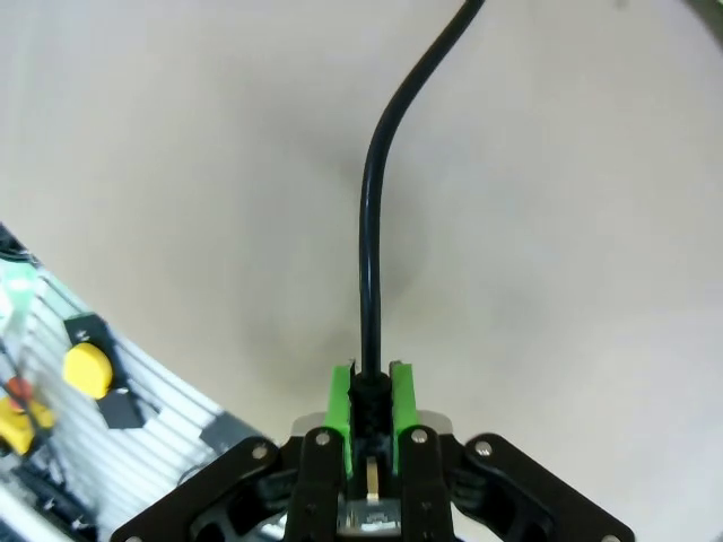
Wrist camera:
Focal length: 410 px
How far away from the viewer does the spot at pixel x=295, y=178 sit in m? Number only.
0.204
Need depth of the spot at pixel x=273, y=190 from the camera. (Unit: m) Number only.
0.206
Distance of the spot at pixel x=550, y=41 from the lens in m? Number only.
0.176
Compute the depth of the spot at pixel x=111, y=104 in camera coordinates. (Unit: m) Number only.
0.192
From this vantage point, how far off is the spot at pixel x=645, y=496 in m? Number only.
0.273
Check: the spot at pixel x=97, y=114 nearer than 0.3 meters to camera? True or false?
true
For this image, determine the depth of the spot at pixel x=282, y=340. (Unit: m) Number only.
0.231
